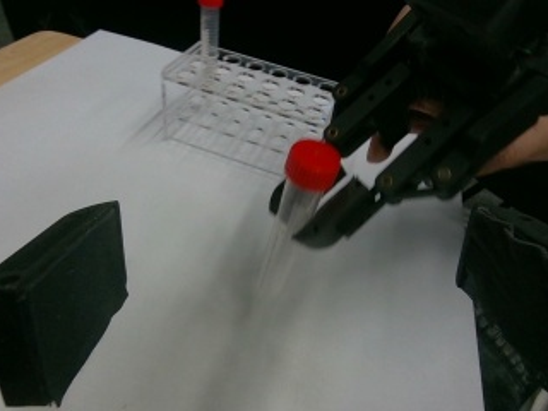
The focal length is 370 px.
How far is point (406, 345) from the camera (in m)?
0.254
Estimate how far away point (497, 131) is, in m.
0.143
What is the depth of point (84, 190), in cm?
31.3
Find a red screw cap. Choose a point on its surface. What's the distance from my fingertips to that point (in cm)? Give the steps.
Where the fingertips would meet: pixel (288, 230), depth ≈ 11.4 cm
Red screw cap: pixel (314, 158), depth ≈ 15.7 cm
Ahead = object depth − fingertip depth = 15.7 − 11.4 = 4.3 cm
Right of the fingertips ≈ 1.5 cm
Down from the fingertips ≈ -2.8 cm
Straight-line distance = √(ahead² + right² + down²) = √(4.3² + 1.5² + (-2.8)²) = 5.3 cm
